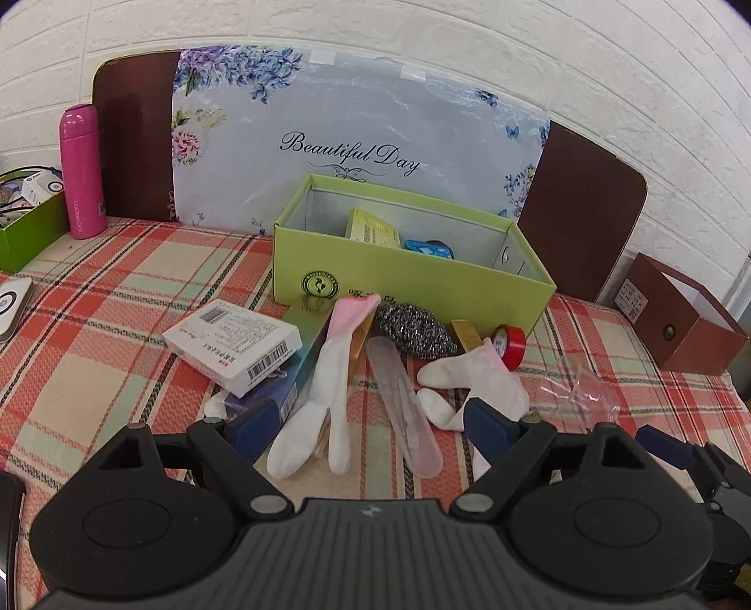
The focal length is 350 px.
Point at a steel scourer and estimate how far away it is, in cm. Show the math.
Position in the image: (415, 329)
Opposite edges: (407, 354), (426, 310)
Size in pixels = √((426 − 407)² + (354 − 310)²) = 48 px
Physical size ≈ 4.4 cm
Depth = focal length × physical size ÷ size in pixels = 350 × 4.4 ÷ 48 = 32.1 cm
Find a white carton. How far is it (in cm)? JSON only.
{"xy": [235, 346], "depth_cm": 23.8}
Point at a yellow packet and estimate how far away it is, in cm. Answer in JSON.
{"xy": [373, 227], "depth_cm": 41.6}
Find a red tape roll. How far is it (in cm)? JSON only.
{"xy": [510, 341], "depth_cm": 31.9}
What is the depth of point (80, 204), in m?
0.349
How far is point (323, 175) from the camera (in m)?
0.416
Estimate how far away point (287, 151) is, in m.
0.395
